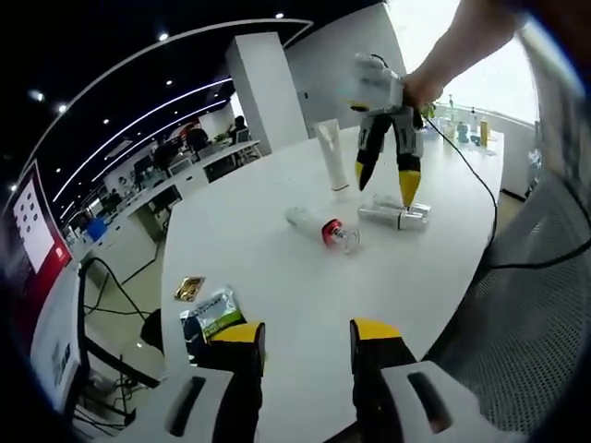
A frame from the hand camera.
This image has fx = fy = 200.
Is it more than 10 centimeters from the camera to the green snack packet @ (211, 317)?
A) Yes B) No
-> A
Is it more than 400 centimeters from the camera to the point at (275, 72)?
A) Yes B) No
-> B
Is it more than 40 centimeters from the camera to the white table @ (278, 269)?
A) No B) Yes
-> A
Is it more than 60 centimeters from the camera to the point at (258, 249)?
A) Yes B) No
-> B
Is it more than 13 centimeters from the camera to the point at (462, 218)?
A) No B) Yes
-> B
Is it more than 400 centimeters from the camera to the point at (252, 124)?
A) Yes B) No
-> B
